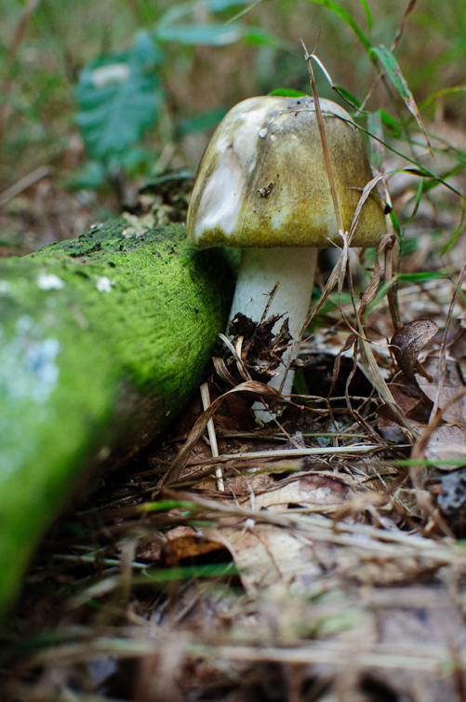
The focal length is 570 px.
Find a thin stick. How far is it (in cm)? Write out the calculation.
Position in the image: (212, 437)
Edges: (203, 383), (221, 492)
Span in the image = √((221 - 203)² + (492 - 383)²) = 110 px
Physical span ≈ 3.8 cm
Distance = focal length · physical span / span in the image = 570 · 3.8 / 110 = 19.7 cm
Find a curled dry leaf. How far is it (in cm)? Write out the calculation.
Position in the image: (208, 415)
Edges: (159, 483), (262, 383)
Span in the image = √((262 - 159)² + (483 - 383)²) = 144 px
Physical span ≈ 4.6 cm
Distance = focal length · physical span / span in the image = 570 · 4.6 / 144 = 18.2 cm
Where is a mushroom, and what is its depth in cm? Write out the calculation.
Position in the image: (282, 202)
Edges: (271, 384), (290, 99)
Span in the image = √((290 - 271)² + (384 - 99)²) = 286 px
Physical span ≈ 9.3 cm
Distance = focal length · physical span / span in the image = 570 · 9.3 / 286 = 18.5 cm
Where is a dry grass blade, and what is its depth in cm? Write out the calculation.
Position in the image: (324, 141)
Edges: (301, 40), (342, 234)
Span in the image = √((342 - 301)² + (234 - 40)²) = 198 px
Physical span ≈ 6.3 cm
Distance = focal length · physical span / span in the image = 570 · 6.3 / 198 = 18.1 cm
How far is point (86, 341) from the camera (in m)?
0.140
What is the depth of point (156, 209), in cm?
25.0
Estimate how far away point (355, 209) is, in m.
0.186
